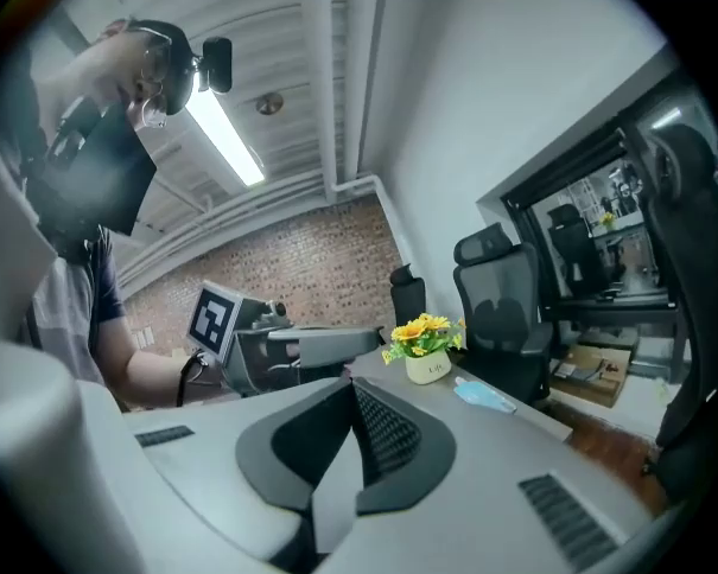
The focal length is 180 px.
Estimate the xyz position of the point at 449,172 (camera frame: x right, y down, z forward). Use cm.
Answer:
(65.1, -81.8, 107.6)

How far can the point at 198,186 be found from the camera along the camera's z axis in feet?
4.978

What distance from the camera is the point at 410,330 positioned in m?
0.471

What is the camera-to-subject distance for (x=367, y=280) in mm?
2206

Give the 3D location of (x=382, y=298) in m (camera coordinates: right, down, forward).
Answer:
(0.295, 0.140, 2.203)

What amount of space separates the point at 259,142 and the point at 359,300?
2120mm

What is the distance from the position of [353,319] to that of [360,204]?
152.4 cm

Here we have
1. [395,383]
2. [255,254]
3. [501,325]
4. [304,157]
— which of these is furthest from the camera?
[255,254]

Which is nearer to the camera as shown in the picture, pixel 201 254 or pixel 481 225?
pixel 481 225

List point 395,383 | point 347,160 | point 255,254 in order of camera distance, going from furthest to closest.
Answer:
1. point 255,254
2. point 347,160
3. point 395,383

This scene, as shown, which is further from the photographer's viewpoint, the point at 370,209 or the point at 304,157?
the point at 370,209

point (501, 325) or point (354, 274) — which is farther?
point (354, 274)

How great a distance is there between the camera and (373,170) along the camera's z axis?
6.695ft

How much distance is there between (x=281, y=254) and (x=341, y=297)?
0.937m

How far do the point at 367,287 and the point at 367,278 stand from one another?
4.66 inches

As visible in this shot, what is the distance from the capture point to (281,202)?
77.62 inches

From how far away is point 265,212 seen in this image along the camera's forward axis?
2147mm

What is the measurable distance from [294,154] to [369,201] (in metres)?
1.130

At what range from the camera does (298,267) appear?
7.048 ft

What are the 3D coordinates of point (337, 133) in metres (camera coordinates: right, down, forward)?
(-0.208, -1.570, 1.478)

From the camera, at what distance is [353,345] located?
0.487 feet

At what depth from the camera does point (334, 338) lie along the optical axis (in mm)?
146

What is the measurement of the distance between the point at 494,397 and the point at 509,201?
1.247 m
